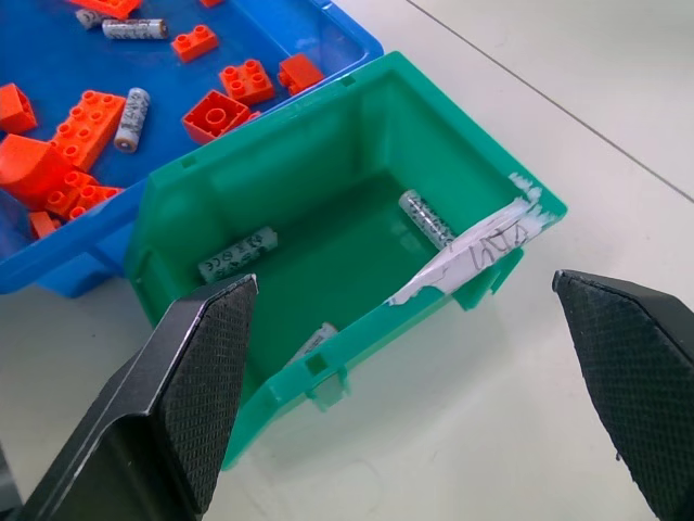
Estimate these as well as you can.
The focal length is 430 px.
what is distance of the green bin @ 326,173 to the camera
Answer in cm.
Depth: 24.7 centimetres.
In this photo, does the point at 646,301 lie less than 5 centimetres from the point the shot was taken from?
no
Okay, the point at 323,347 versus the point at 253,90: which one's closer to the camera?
It looks like the point at 323,347 is nearer.
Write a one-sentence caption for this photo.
A gripper hovers over two plastic bins holding batteries and toy bricks.
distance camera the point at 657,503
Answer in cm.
I'd estimate 6.8 centimetres.
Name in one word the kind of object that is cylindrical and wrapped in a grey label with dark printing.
Battery
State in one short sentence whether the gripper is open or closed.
The gripper is open.
